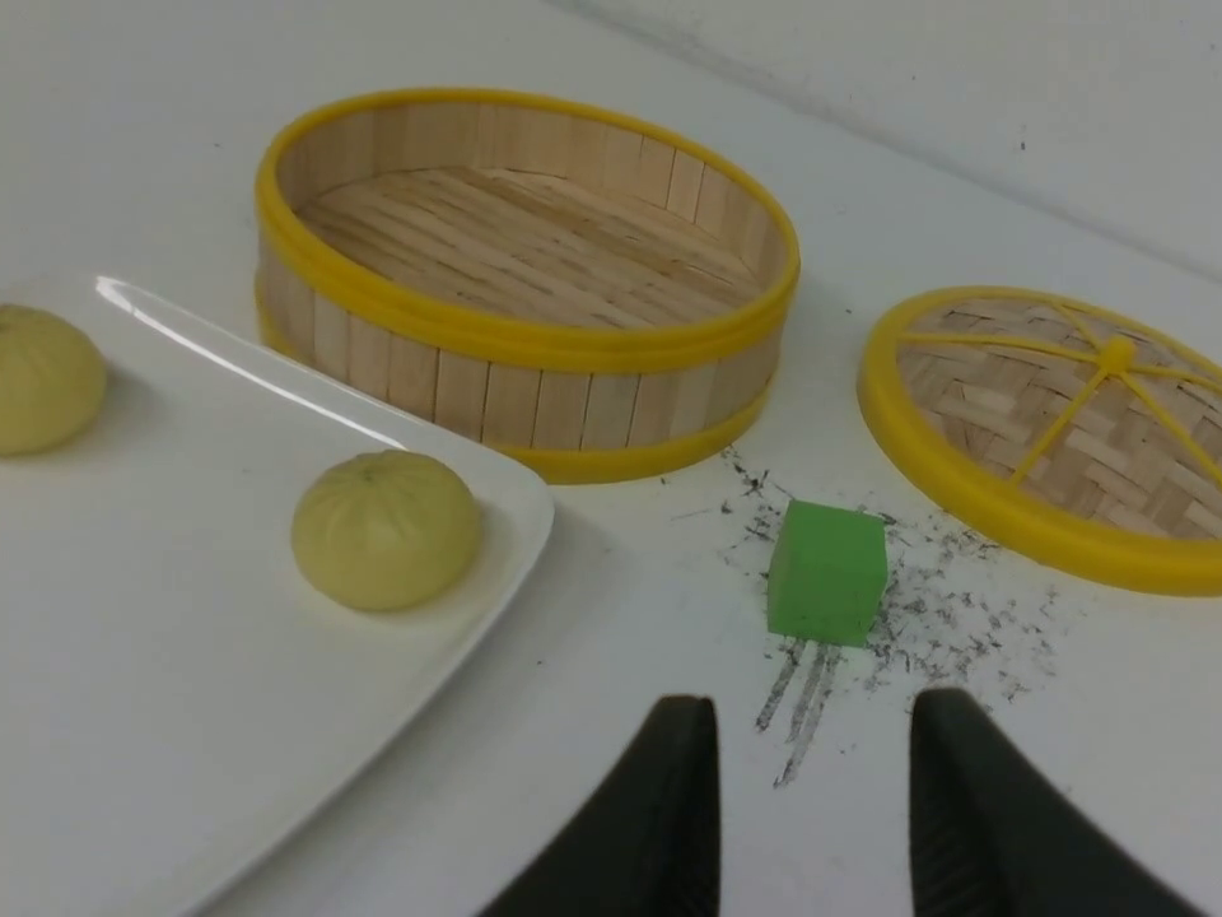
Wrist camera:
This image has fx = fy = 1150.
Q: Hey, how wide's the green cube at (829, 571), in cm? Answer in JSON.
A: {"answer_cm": 4.2}
